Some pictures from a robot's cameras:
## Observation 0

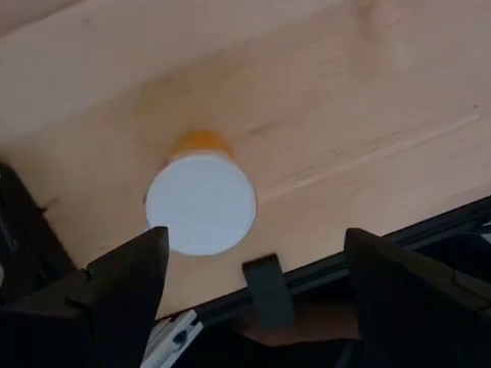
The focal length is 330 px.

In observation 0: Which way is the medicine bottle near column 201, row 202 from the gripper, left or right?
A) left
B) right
A) left
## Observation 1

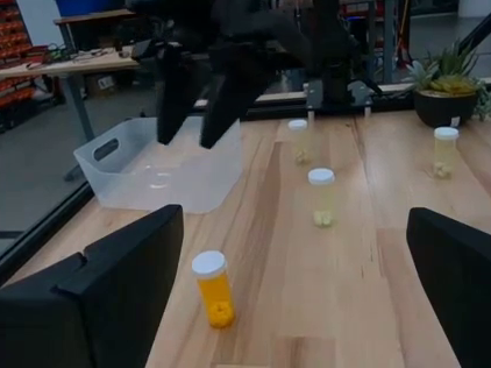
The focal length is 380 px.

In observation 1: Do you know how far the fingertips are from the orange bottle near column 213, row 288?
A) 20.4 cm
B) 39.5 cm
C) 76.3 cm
A) 20.4 cm
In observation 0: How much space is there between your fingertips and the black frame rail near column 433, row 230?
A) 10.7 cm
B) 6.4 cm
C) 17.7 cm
C) 17.7 cm
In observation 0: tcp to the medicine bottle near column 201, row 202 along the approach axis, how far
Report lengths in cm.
2.3 cm
